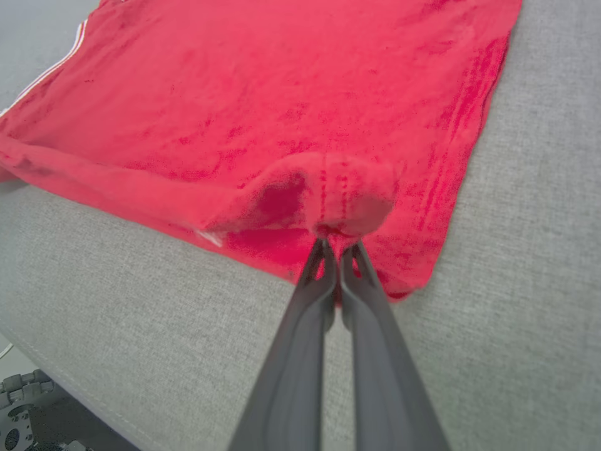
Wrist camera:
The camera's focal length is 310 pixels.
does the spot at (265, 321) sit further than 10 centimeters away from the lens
yes

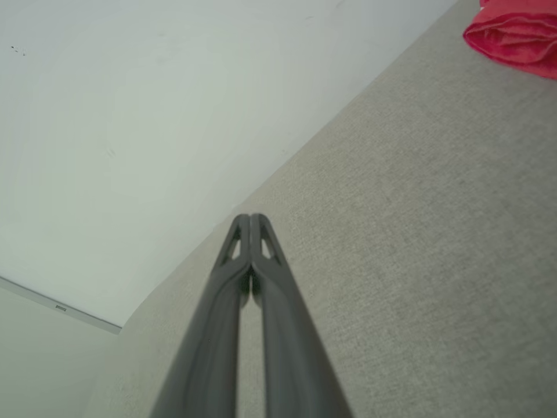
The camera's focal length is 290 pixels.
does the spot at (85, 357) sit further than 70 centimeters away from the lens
yes

